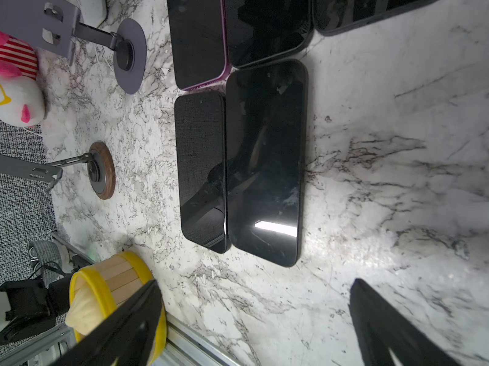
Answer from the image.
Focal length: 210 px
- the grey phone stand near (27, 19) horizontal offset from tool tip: left 22.6 cm
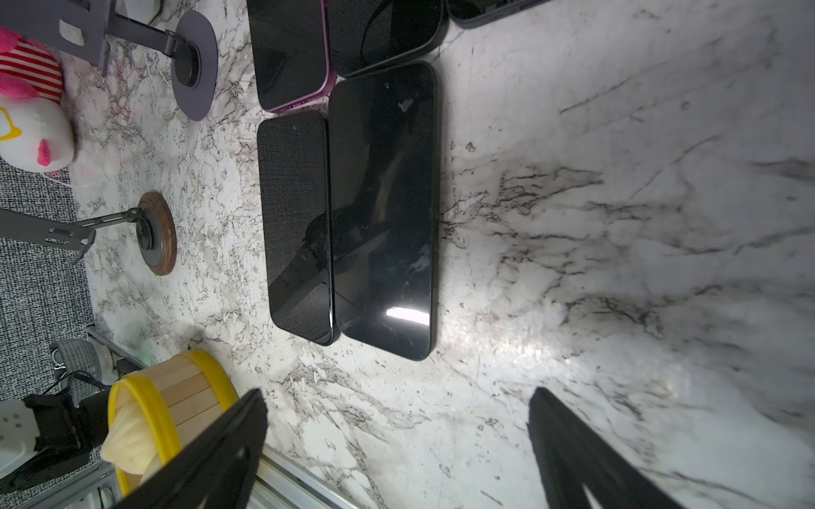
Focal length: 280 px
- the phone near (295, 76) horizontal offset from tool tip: left 6.2 cm
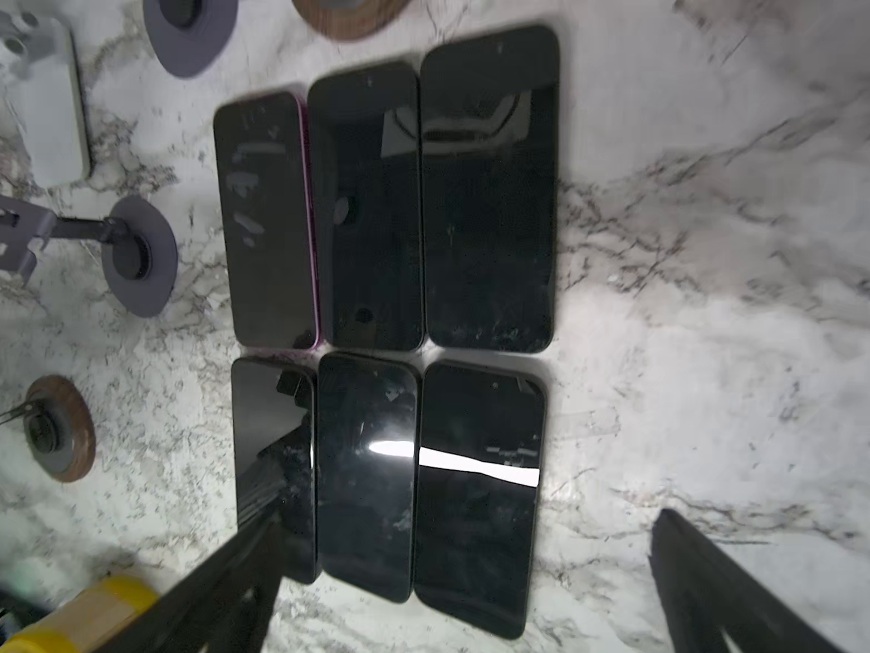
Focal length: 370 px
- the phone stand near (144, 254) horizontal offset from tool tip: left 23.8 cm
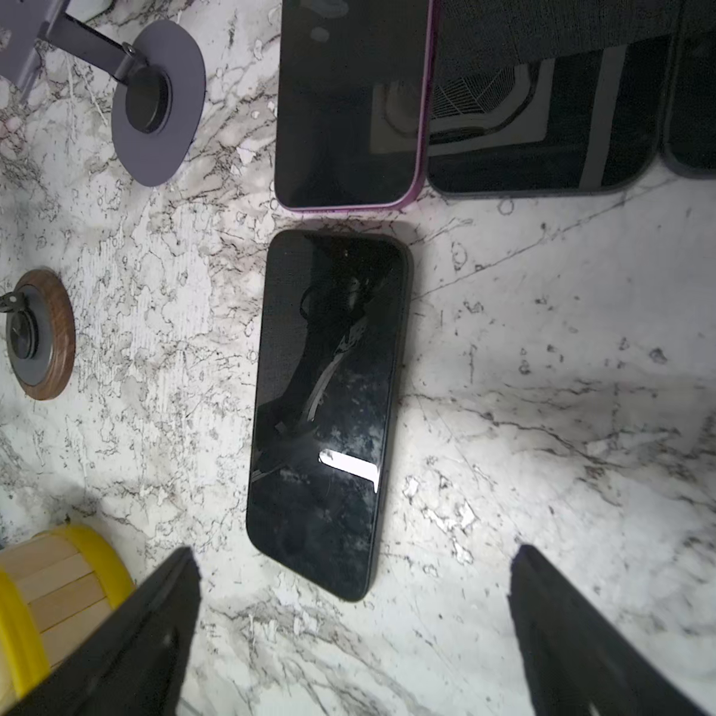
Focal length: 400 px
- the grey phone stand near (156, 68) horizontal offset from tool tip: left 10.9 cm
